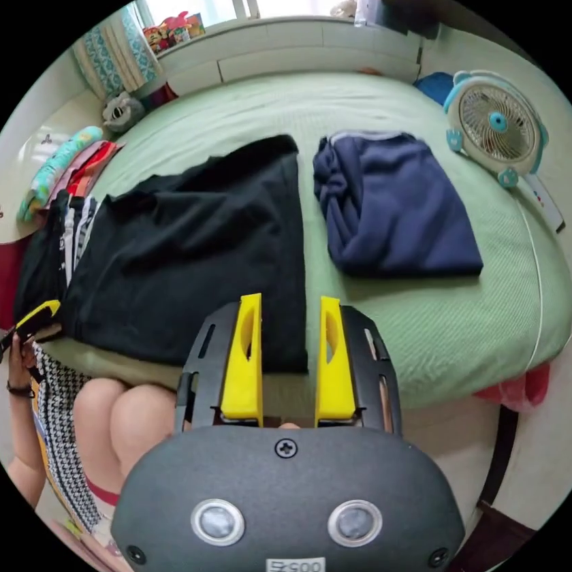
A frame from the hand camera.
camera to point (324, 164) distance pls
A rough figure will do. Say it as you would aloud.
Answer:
Twenty-six centimetres.
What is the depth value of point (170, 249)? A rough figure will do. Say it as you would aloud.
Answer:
Twenty-nine centimetres.
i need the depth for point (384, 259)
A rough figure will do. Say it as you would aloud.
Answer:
Twenty-one centimetres.
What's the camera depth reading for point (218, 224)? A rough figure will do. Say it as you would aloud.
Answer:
Twenty-nine centimetres.
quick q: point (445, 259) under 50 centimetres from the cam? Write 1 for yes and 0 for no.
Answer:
1
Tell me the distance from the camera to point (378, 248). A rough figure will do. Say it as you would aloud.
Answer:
Twenty-one centimetres.
